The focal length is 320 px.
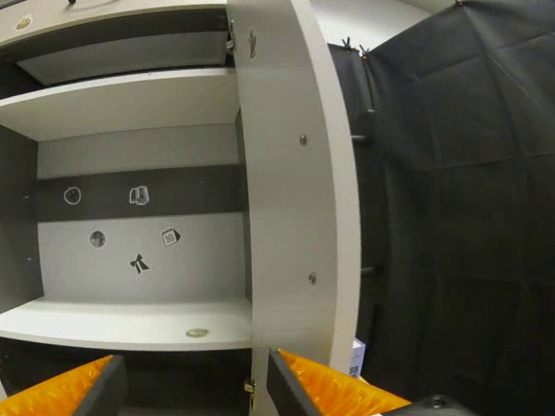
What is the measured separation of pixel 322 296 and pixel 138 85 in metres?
0.44

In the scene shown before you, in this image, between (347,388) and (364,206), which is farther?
(364,206)

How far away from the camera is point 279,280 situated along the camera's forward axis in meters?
0.27

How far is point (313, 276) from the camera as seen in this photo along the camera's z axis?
192 mm

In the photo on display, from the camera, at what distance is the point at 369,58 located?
1.20 metres

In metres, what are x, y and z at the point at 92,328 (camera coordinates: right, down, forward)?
(-0.291, 0.229, 0.402)

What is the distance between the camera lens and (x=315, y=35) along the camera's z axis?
169mm

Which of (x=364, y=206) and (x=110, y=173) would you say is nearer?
(x=110, y=173)

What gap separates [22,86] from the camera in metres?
0.46

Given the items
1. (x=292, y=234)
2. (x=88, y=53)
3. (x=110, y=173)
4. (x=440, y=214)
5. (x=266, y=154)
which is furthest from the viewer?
(x=440, y=214)

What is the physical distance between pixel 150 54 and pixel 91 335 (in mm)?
639

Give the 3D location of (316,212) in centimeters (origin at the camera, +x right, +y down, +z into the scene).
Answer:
(2.4, 0.3, 18.8)

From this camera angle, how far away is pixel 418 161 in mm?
1030

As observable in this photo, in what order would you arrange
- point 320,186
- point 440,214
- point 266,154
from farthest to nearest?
point 440,214
point 266,154
point 320,186

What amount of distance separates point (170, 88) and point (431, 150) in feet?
2.92

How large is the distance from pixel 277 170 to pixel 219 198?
0.44 m

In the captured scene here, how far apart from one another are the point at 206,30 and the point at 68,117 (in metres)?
0.34

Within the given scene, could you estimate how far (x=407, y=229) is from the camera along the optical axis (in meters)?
1.08

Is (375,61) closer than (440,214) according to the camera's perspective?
No

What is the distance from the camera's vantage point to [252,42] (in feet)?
0.96

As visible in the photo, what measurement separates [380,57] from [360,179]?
24.51 inches

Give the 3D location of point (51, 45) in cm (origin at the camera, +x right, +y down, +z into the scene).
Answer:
(-39.4, -36.9, 38.9)

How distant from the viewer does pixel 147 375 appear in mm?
537
